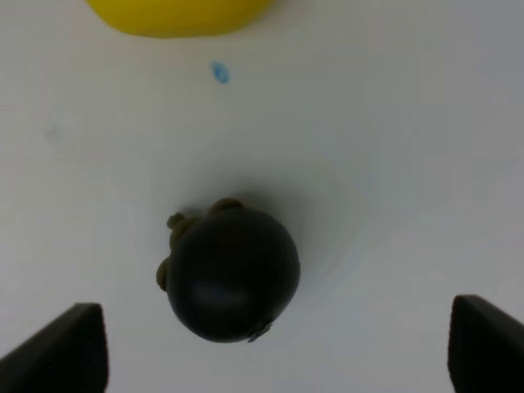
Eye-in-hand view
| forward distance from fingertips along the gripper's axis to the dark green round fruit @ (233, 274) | 0.08 m |
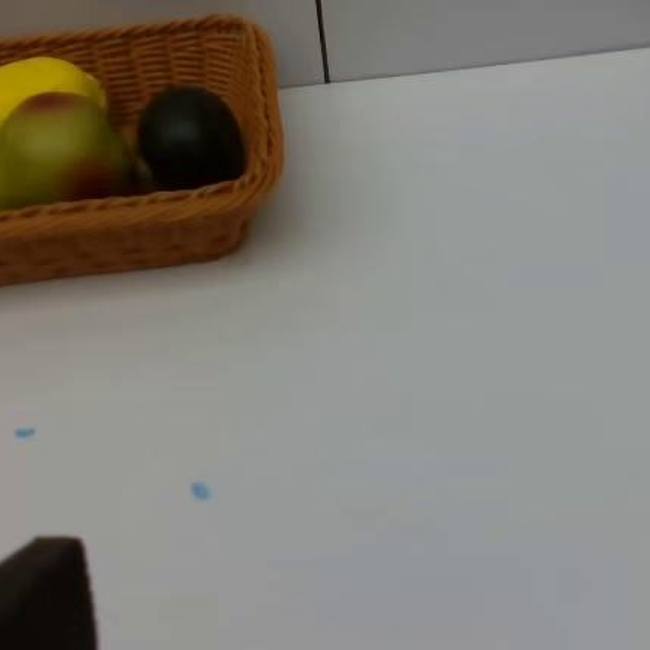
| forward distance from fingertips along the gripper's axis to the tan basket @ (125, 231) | 0.40 m |
